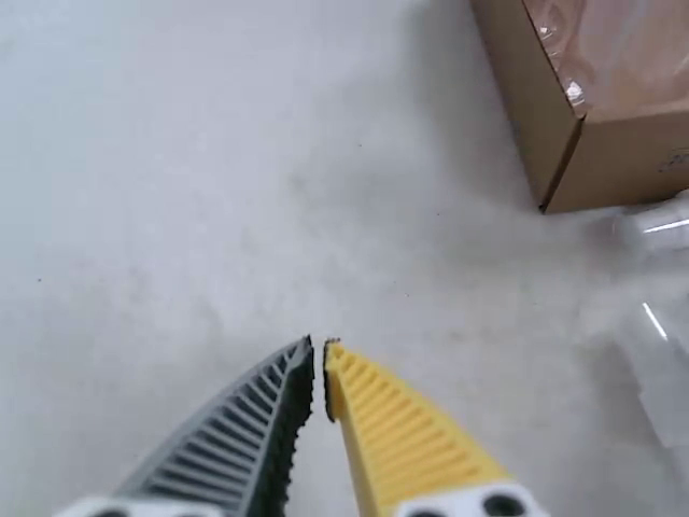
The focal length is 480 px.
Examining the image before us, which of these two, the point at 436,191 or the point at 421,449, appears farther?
the point at 436,191

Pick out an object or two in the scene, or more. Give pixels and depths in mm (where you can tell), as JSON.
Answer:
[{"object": "box", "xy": [603, 141], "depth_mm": 170}, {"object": "clear bottle", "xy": [657, 312]}]

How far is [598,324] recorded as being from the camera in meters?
0.180

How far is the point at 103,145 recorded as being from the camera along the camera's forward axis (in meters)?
0.258

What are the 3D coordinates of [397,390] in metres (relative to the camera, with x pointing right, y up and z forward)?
(0.012, -0.030, 0.113)

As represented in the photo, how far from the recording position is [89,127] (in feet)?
0.871

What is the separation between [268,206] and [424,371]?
10.3 centimetres

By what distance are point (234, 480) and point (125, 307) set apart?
0.140m

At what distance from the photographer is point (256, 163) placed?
0.785ft

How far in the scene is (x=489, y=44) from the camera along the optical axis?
251mm

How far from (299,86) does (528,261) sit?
15.3 cm

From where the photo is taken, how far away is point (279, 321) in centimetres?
19.5

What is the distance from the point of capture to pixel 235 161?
0.792ft

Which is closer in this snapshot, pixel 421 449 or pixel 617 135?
pixel 421 449

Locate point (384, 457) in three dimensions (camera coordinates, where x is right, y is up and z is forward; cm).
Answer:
(0.7, -3.7, 9.3)

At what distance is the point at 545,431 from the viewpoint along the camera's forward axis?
0.553ft

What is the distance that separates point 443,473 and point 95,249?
0.192m

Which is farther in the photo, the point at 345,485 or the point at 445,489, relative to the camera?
the point at 345,485
